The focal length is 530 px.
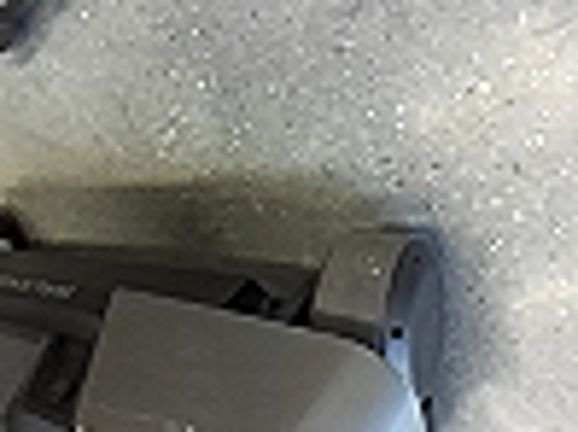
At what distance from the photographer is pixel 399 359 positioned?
1.132 ft

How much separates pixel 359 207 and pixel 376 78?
11.1cm

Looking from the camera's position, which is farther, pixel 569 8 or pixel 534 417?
pixel 534 417

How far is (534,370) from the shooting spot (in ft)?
1.452

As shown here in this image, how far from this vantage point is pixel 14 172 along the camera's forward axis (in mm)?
686

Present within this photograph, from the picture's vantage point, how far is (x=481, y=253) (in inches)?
16.51

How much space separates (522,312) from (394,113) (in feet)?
0.621

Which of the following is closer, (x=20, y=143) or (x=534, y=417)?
(x=534, y=417)

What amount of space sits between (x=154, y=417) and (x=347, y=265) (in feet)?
0.519

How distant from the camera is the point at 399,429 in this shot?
0.292 metres

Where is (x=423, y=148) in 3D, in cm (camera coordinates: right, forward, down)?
(10.3, 40.6, -5.2)

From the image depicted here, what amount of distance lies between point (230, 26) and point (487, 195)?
0.814ft

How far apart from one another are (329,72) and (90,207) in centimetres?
36.5

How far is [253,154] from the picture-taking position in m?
0.485

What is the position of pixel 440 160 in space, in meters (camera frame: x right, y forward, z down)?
(0.116, 0.403, -0.042)

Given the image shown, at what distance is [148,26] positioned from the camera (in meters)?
0.479

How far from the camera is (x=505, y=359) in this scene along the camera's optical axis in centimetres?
45.1

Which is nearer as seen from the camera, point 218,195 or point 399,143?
point 399,143

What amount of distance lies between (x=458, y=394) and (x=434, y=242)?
0.519ft

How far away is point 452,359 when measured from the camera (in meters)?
0.476

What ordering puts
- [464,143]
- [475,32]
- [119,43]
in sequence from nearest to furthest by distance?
[475,32], [464,143], [119,43]

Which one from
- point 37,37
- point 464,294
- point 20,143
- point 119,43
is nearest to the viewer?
point 464,294

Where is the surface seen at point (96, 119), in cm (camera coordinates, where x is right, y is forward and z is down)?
(-20.7, 56.6, -10.4)
